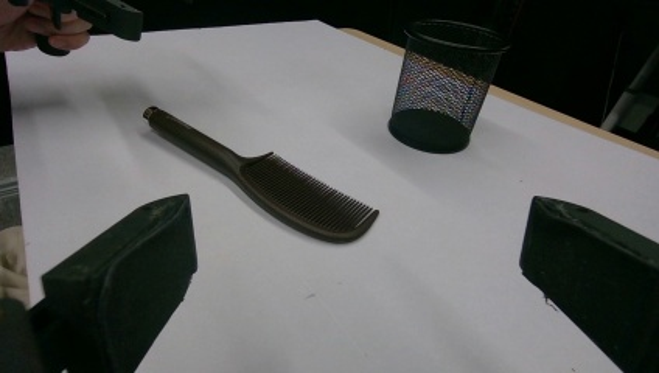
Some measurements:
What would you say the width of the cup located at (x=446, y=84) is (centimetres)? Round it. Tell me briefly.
A grasp on the cup located at (x=446, y=84) requires a jaw opening of about 8 cm.
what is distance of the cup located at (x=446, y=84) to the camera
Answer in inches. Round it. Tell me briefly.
The range from the camera to the cup located at (x=446, y=84) is 11 in.
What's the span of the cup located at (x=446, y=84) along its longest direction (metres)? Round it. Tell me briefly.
End to end, the cup located at (x=446, y=84) spans about 0.12 m.
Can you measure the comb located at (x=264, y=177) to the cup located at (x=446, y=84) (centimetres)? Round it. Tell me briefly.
The distance from the comb located at (x=264, y=177) to the cup located at (x=446, y=84) is 17 cm.
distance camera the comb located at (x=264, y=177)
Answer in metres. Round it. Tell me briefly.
Relative to the camera, the comb located at (x=264, y=177) sits at a depth of 0.25 m.
